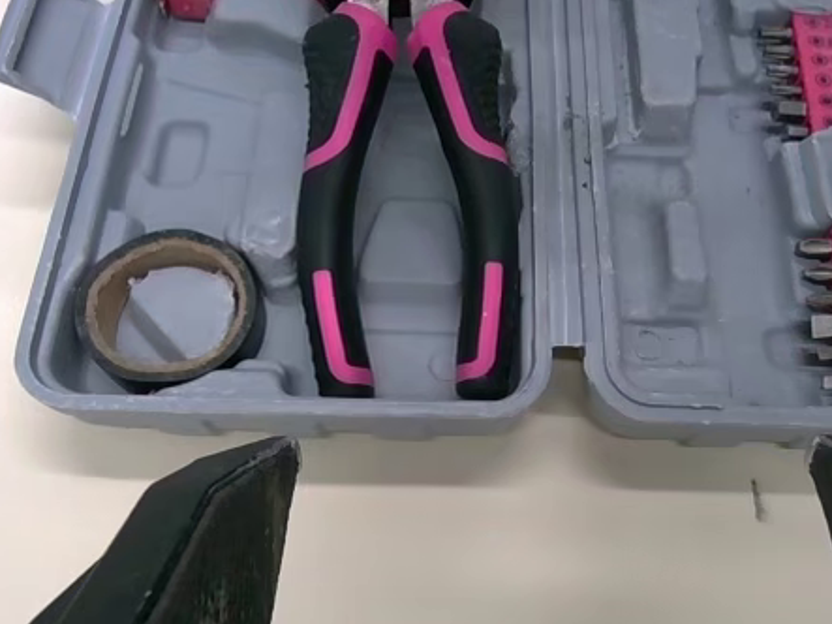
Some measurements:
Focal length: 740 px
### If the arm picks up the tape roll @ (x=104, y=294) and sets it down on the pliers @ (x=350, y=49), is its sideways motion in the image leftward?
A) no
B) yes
A

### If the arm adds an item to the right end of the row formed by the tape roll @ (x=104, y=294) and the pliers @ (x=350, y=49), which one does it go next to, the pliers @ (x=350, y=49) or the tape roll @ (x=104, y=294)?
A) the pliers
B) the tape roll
A

